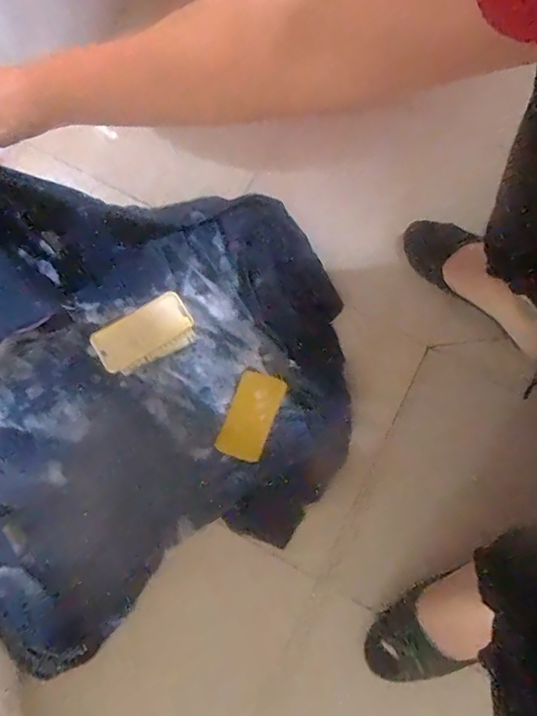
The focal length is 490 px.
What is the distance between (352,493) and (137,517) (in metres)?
0.236

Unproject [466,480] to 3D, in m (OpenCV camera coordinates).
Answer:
(0.215, 0.133, 0.527)

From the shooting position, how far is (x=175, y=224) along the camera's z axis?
58.4 cm

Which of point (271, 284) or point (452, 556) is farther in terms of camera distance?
point (271, 284)

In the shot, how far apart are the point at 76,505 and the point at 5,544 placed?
7.7 centimetres

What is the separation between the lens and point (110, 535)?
51.6 cm

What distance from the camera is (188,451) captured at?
0.546 metres

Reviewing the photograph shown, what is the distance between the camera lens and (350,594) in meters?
0.515

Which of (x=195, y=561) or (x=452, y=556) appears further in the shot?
(x=195, y=561)

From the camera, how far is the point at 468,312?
59.4 centimetres

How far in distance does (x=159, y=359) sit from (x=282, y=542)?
0.247 metres

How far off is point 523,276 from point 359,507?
291mm

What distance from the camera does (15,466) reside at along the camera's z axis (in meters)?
0.524

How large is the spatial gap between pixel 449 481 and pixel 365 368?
15.4 centimetres

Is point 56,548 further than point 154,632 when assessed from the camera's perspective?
No

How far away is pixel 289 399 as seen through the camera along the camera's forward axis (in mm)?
550

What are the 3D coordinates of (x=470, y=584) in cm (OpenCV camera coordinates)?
(20.2, 22.6, 48.4)

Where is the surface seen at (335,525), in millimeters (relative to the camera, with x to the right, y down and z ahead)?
(74, 184, 531)

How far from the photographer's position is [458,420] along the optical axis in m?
0.548

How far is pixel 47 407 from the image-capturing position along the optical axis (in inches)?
21.75

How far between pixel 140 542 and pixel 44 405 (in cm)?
18.9
